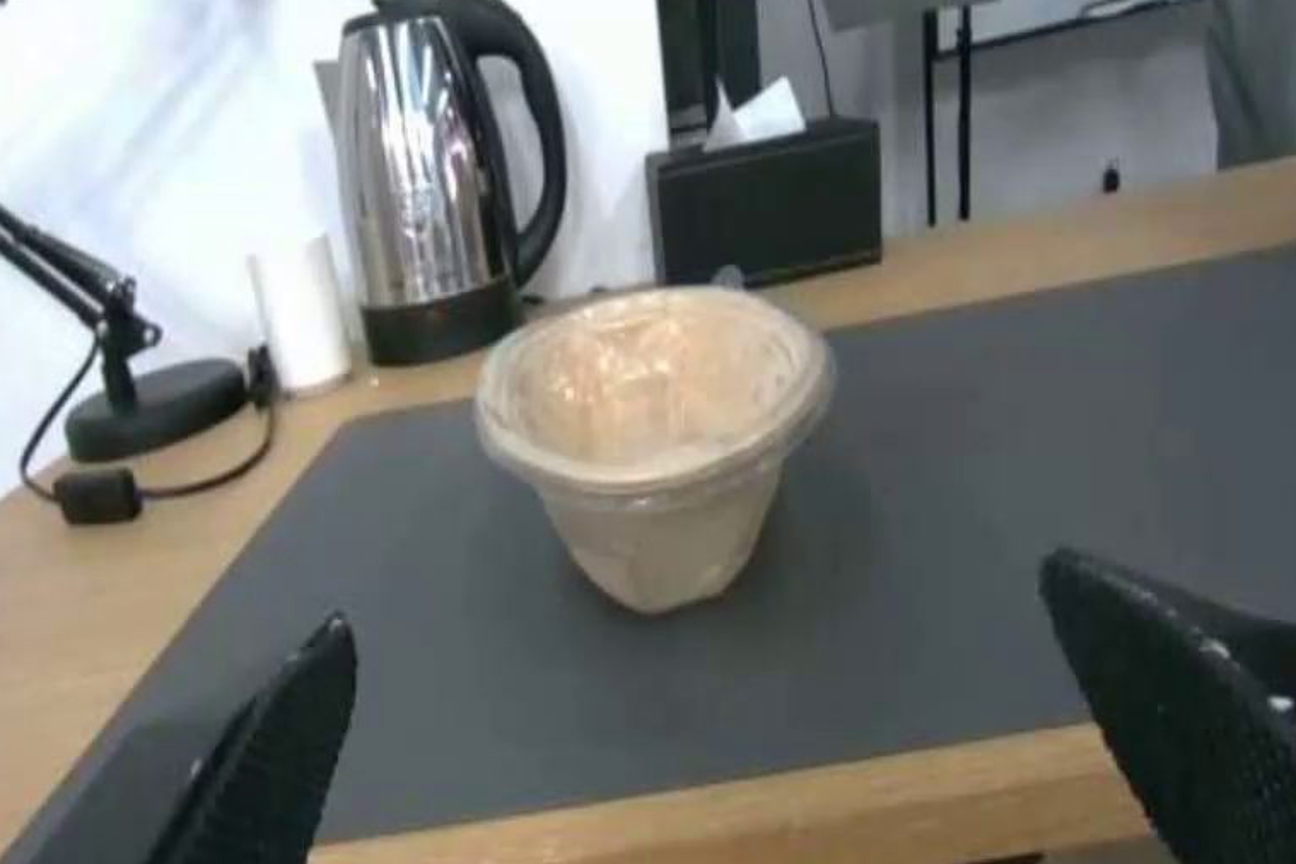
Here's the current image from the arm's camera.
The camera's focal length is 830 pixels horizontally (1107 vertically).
The black tissue box or the bowl: which one is farther away from the camera?
the black tissue box

What is the length of the black tissue box at its widest or tallest, whichever is longer? No need to be exact.
20 cm

